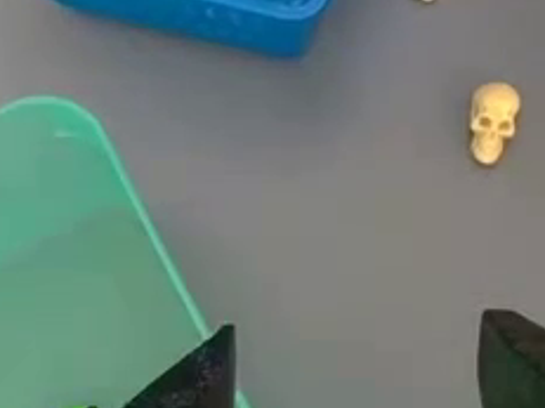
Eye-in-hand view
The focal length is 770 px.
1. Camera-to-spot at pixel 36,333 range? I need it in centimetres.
Around 23.8 cm.
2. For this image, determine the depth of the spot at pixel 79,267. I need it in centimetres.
Around 24.3 cm.
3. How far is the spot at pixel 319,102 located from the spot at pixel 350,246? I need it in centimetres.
Around 4.9 cm.
